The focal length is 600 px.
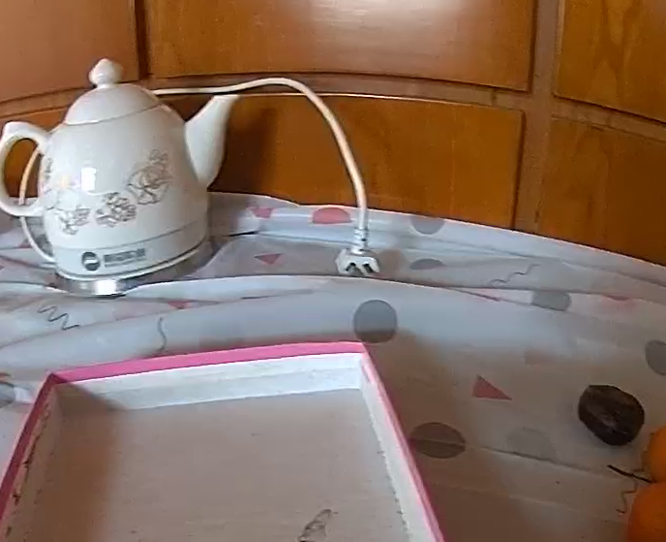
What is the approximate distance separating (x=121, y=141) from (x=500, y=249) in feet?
1.094

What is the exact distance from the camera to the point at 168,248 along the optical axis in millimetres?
488

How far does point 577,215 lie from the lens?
525 mm

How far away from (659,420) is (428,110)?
32.7cm

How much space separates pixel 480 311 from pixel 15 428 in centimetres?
31.2

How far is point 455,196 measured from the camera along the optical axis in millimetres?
551

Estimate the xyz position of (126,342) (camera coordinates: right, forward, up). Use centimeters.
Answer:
(-13.8, 38.2, -4.4)

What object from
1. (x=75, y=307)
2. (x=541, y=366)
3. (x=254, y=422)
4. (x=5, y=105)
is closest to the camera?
(x=254, y=422)

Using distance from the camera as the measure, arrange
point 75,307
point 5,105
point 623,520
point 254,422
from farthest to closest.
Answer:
point 5,105 → point 75,307 → point 254,422 → point 623,520

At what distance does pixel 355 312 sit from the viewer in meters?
0.399

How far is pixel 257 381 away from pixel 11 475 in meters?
0.145

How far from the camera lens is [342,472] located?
27.5 centimetres

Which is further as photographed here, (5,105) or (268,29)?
(5,105)

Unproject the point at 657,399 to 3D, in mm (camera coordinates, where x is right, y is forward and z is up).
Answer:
(221, 357, -73)

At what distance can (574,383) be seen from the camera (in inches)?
14.42

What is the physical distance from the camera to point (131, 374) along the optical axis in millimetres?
317

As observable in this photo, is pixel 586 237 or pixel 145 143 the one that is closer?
pixel 145 143

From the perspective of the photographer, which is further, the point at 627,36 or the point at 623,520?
the point at 627,36

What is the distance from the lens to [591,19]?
454 mm

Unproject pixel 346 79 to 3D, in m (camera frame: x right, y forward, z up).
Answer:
(0.013, 0.541, 0.182)

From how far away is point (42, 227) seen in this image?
567mm

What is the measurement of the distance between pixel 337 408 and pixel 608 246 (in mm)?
346

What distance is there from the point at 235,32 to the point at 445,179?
0.241 m
